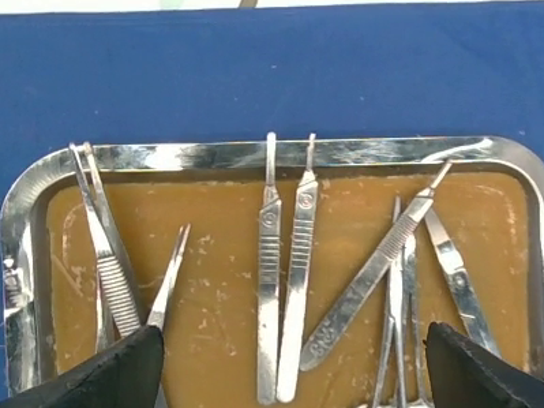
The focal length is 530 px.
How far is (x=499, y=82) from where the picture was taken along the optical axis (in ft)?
0.845

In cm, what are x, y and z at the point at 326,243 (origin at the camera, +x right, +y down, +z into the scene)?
(2.6, 1.9, 25.1)

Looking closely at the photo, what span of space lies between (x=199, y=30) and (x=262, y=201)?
0.278ft

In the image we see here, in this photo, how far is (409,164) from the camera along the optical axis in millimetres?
246

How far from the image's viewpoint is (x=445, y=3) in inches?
10.34

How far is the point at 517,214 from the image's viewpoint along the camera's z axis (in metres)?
0.253

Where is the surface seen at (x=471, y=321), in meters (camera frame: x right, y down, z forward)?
(0.095, 0.056, 0.243)

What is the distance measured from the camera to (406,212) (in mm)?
245

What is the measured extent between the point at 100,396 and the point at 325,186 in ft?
0.541

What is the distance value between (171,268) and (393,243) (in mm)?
101

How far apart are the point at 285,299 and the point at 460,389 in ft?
0.470

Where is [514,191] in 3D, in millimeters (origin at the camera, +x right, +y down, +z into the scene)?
(120, -6, 253)

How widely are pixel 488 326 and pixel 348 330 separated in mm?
68

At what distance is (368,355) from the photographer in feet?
0.815

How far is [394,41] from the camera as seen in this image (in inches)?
10.19

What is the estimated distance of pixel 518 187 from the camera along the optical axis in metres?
0.253

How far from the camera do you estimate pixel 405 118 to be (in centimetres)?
25.5

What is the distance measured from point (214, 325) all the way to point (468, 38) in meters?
0.186
